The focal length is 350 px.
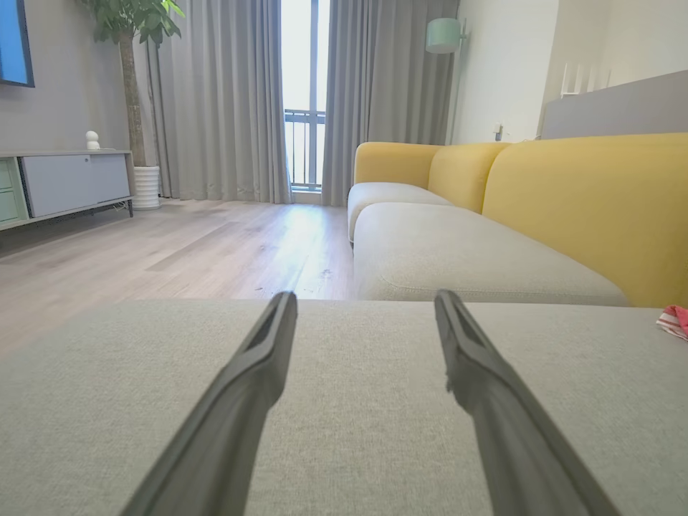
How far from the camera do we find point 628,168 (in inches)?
30.85

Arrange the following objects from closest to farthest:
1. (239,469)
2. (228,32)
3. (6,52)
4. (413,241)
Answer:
(239,469) < (413,241) < (6,52) < (228,32)

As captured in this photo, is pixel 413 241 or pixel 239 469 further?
pixel 413 241

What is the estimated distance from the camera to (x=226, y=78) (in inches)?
139.88

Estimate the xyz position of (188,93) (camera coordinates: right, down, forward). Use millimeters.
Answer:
(-1543, -1632, 3586)

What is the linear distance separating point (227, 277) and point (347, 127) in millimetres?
2534

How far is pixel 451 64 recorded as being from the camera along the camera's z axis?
3.45 meters

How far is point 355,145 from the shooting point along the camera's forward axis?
3677 mm

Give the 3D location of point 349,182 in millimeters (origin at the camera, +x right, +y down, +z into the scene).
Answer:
(61, -805, 3779)

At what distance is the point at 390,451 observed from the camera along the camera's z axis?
234 mm

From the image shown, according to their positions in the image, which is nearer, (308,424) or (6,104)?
(308,424)

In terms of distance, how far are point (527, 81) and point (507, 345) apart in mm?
2080

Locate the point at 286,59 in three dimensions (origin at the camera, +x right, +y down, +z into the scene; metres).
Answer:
(-0.574, -1.986, 3.596)

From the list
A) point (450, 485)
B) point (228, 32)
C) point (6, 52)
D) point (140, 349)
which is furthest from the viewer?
point (228, 32)

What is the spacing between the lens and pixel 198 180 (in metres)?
3.82

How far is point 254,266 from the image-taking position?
1.81m

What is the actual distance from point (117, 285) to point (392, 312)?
4.679ft

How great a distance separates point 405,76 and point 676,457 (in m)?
3.82

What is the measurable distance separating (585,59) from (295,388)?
2.15 m

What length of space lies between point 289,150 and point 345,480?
12.835 feet

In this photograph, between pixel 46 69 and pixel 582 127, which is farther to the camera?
pixel 46 69

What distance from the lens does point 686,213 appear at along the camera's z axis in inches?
24.55

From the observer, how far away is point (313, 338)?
1.234 ft
